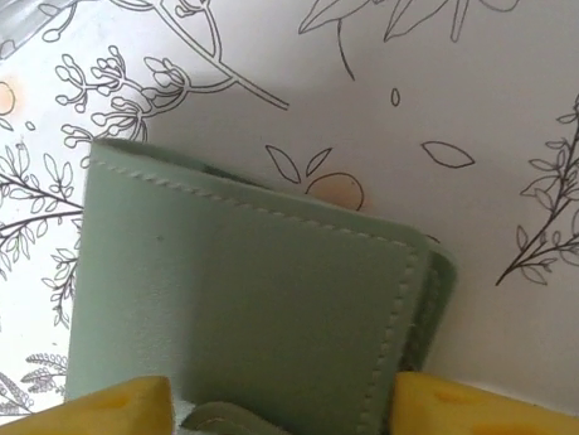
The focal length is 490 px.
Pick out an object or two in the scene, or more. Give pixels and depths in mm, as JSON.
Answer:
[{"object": "wallet", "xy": [247, 285], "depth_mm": 93}]

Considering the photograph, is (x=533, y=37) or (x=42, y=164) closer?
(x=533, y=37)

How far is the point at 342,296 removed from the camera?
0.291 ft

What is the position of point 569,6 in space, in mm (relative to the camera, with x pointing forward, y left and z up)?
(83, -47, 36)

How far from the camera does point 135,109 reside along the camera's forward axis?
0.375 ft

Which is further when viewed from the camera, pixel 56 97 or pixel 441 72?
pixel 56 97

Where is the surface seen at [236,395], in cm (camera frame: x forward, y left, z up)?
(9.8, 1.1, -3.5)

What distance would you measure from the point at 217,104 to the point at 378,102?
0.035 meters

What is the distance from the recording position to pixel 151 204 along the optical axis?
9.5 cm

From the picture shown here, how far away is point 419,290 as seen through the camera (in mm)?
86

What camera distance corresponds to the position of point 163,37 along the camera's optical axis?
0.356ft

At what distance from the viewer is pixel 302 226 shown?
3.46 inches

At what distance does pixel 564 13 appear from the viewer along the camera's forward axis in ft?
0.274

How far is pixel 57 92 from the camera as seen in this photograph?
0.121 meters

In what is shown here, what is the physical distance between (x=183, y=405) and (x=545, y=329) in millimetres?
73
